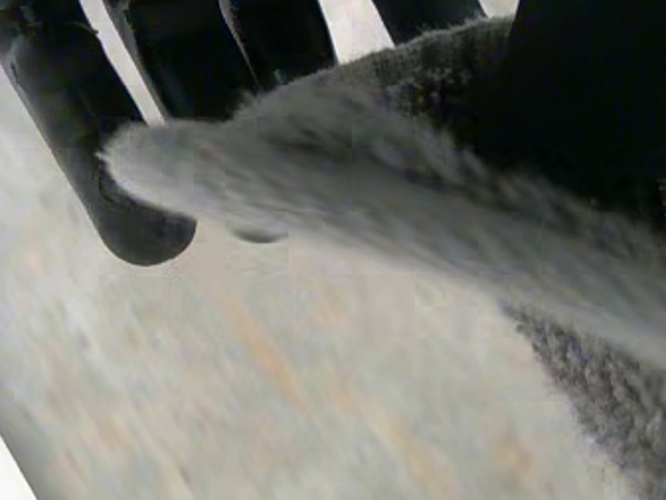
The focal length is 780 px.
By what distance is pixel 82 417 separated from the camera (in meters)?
0.652

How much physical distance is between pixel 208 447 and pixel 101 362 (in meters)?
0.122

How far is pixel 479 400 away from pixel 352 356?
10.4 centimetres

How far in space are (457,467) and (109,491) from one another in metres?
0.281

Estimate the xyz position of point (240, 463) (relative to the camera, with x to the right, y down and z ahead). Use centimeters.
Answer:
(-7.3, 16.8, 61.1)

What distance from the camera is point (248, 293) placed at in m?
0.648

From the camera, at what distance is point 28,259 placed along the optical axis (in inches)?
27.73

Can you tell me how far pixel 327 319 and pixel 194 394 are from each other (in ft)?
0.409

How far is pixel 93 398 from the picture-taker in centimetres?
65.5

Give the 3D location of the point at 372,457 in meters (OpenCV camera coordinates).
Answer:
(0.030, 0.157, 0.587)

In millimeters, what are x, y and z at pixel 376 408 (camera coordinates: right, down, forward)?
(34, 122, 597)

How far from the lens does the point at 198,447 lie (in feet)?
2.041

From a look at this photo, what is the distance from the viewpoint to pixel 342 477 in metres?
0.589

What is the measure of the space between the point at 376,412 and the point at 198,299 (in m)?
0.179

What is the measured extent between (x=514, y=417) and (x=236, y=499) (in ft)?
0.732

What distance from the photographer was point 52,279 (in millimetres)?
693

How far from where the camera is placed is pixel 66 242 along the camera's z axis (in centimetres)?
70.1

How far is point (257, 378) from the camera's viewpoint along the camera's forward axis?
626mm
